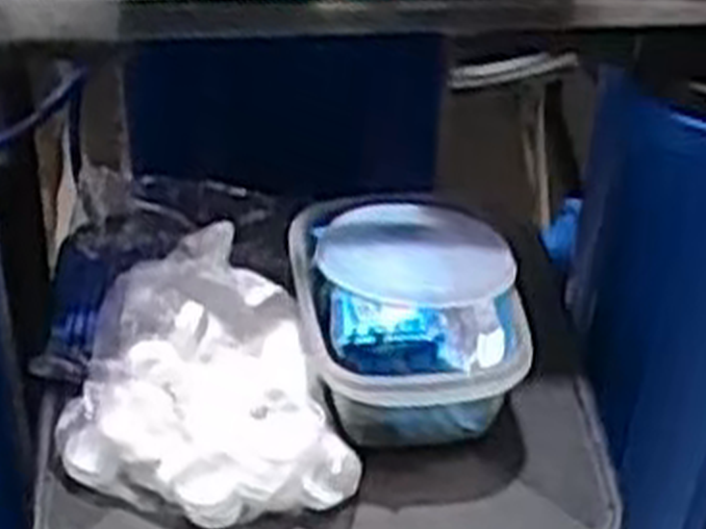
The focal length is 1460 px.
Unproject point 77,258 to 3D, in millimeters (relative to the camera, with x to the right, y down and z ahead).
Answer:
(-186, -4, 980)

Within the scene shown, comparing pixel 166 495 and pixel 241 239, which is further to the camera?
pixel 241 239

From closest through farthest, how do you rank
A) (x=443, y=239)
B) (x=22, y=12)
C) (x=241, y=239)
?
(x=22, y=12) < (x=443, y=239) < (x=241, y=239)

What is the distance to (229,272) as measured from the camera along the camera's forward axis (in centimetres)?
88.9

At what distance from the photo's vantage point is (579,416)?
84.5cm

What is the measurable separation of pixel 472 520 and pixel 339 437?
8.5 cm

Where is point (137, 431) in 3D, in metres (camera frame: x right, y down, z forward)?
(-0.118, 0.092, 0.793)

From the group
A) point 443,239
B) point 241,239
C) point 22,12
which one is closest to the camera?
point 22,12

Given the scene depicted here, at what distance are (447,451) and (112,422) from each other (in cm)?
18.9

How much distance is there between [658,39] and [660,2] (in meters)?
0.028

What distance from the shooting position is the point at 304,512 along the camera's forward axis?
0.779 meters

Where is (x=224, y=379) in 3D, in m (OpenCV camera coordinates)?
(-0.071, 0.064, 0.805)

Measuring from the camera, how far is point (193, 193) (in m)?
0.976

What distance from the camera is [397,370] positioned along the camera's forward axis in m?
0.783

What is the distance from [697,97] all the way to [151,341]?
1.073ft

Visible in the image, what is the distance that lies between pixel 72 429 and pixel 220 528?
0.109 meters

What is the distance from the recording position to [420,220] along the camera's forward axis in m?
0.858

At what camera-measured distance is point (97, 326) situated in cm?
85.6

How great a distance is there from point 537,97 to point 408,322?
120.9 cm

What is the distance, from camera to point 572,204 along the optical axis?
5.520 ft

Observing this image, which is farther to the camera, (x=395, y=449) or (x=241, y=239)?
(x=241, y=239)

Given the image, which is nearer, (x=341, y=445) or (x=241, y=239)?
(x=341, y=445)

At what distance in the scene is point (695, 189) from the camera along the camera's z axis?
3.313ft
